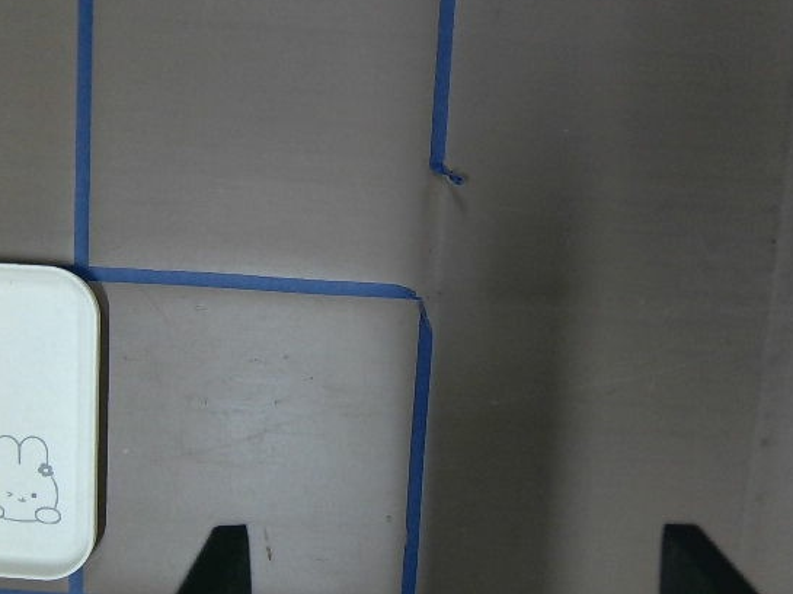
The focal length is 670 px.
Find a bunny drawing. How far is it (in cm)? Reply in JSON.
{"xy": [19, 488], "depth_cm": 48.2}
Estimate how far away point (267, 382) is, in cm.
47.6
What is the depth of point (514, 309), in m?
0.471
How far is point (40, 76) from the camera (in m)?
0.455
